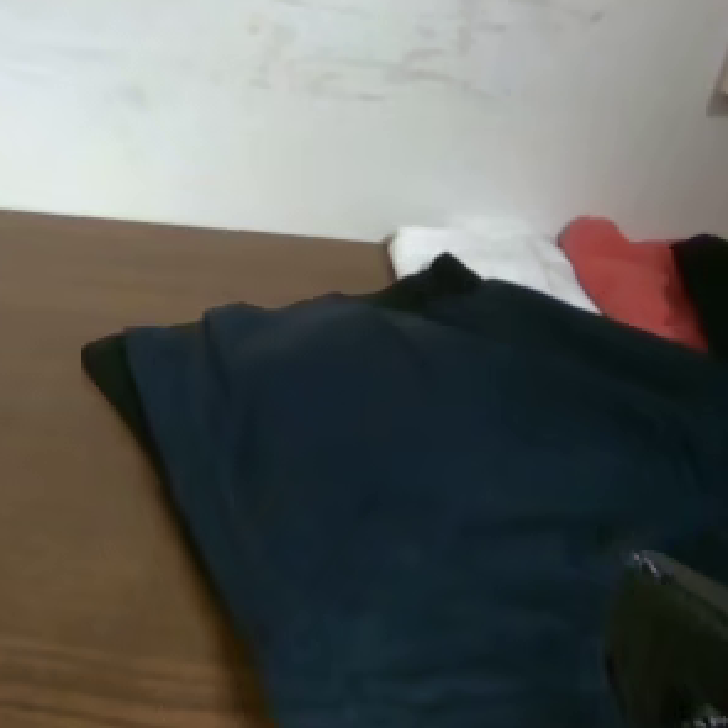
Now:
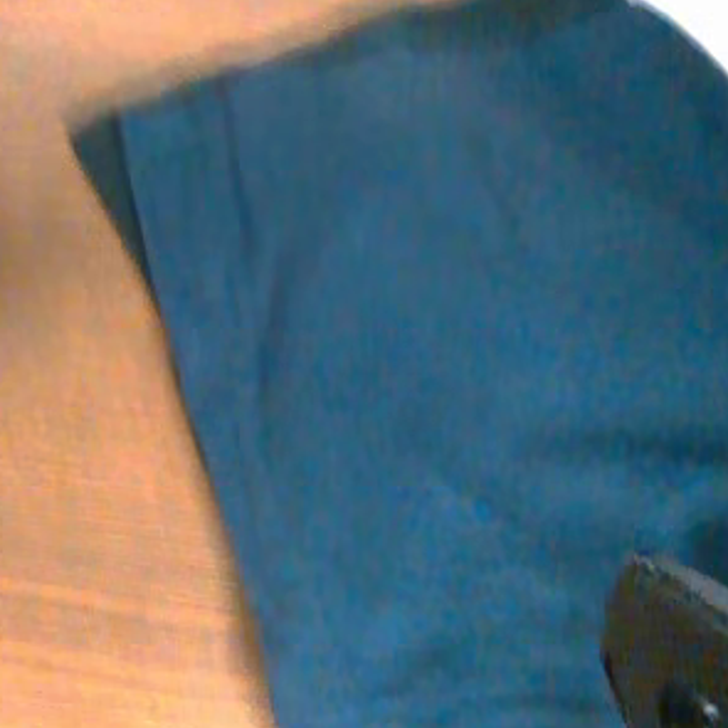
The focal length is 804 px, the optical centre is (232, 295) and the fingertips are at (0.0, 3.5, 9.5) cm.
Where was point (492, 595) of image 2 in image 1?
[464, 628]
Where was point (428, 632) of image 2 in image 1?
[413, 655]
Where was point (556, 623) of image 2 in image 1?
[526, 642]
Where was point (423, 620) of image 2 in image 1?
[407, 648]
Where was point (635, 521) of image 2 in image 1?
[577, 570]
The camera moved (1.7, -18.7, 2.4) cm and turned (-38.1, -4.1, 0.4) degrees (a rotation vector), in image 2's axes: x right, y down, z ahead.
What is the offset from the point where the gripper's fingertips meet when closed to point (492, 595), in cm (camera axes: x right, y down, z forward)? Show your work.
In image 1: (464, 628)
Lens distortion: small
Without the rotation = (464, 628) rotated by (38.1, 4.1, -0.4) degrees = (519, 70)
Disparity in y = 70 - 595 = -525 px
Pixels from centre = 70 - 295 = -225 px
Depth = (focal length · move down - pixels from centre · move ahead) / disparity = (804 · (-18.7) - (-225) · 2.4) / (-525) = (-15034.8 - (-540)) / (-525) = -14494.8 / (-525) = 27.6 cm
Right of the camera = (x - centre x) · depth / focal length = (492 - 232) · 27.6 / 804 = 8.9 cm
Down from the camera = (y - centre y) · depth / focal length = (595 - 295) · 27.6 / 804 = 10.3 cm
From the fingertips = (right, down, depth) - fingertips = (8.9, 10.3, 27.6) - (0.0, 3.5, 9.5) = (8.9, 6.8, 18.1) cm
Is that point where the fingertips would close? no
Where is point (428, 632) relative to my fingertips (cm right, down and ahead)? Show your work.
In image 1: (413, 655)
Lens distortion: small
Without the rotation = (413, 655) rotated by (38.1, 4.1, -0.4) degrees = (464, 94)
Disparity in y = 94 - 632 = -538 px
Pixels from centre = 94 - 295 = -201 px
Depth = (focal length · move down - pixels from centre · move ahead) / disparity = (804 · (-18.7) - (-201) · 2.4) / (-538) = (-15034.8 - (-482.4)) / (-538) = -14552.4 / (-538) = 27.0 cm
Right of the camera = (x - centre x) · depth / focal length = (428 - 232) · 27.0 / 804 = 6.6 cm
Down from the camera = (y - centre y) · depth / focal length = (632 - 295) · 27.0 / 804 = 11.3 cm
From the fingertips = (right, down, depth) - fingertips = (6.6, 11.3, 27.0) - (0.0, 3.5, 9.5) = (6.6, 7.8, 17.5) cm
Is that point where the fingertips would close? no
